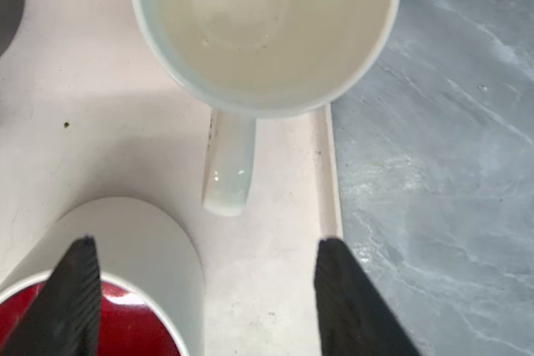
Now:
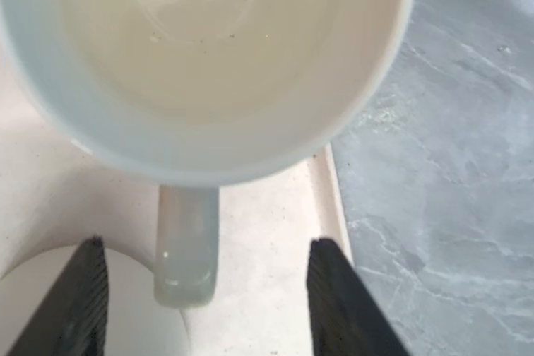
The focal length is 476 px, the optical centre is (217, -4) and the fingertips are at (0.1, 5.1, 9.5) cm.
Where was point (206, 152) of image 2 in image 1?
[250, 102]
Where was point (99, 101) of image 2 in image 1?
[182, 61]
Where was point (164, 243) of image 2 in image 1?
[215, 161]
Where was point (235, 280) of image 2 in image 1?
[246, 247]
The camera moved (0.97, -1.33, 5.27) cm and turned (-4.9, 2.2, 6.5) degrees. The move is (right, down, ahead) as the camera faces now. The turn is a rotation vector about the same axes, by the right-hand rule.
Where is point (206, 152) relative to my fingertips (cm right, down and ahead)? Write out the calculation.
Match in image 1: (250, 102)
Lens distortion: small
With the camera's turn undone = (250, 102) rotated by (4.9, -2.2, -6.5) degrees = (241, 57)
Disparity in y = 57 − 152 = -95 px
Pixels from centre = 57 − (-4) = 61 px
Depth = (focal length × move down − pixels from centre × move ahead) ÷ disparity = (476 × (-1.33) − 61 × 5.27) ÷ (-95) = (-633.08 − 321.47) ÷ (-95) = -954.55 ÷ (-95) = 10.0 cm
Right of the camera ≈ -0.2 cm
Down from the camera ≈ 3.1 cm
Offset = (right, down, depth) − fingertips = (-0.2, 3.1, 10.0) − (0.1, 5.1, 9.5) = (-0.3, -2.0, 0.5) cm
Between the fingers? maybe
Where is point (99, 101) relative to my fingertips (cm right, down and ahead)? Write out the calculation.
Match in image 1: (182, 61)
Lens distortion: small
With the camera's turn undone = (182, 61) rotated by (4.9, -2.2, -6.5) degrees = (169, 25)
Disparity in y = 25 − 101 = -76 px
Pixels from centre = 25 − (-4) = 29 px
Depth = (focal length × move down − pixels from centre × move ahead) ÷ disparity = (476 × (-1.33) − 29 × 5.27) ÷ (-76) = (-633.08 − 152.83) ÷ (-76) = -785.91 ÷ (-76) = 10.3 cm
Right of the camera ≈ -2.6 cm
Down from the camera ≈ 2.1 cm
Offset = (right, down, depth) − fingertips = (-2.6, 2.1, 10.3) − (0.1, 5.1, 9.5) = (-2.7, -3.0, 0.8) cm
Between the fingers? no
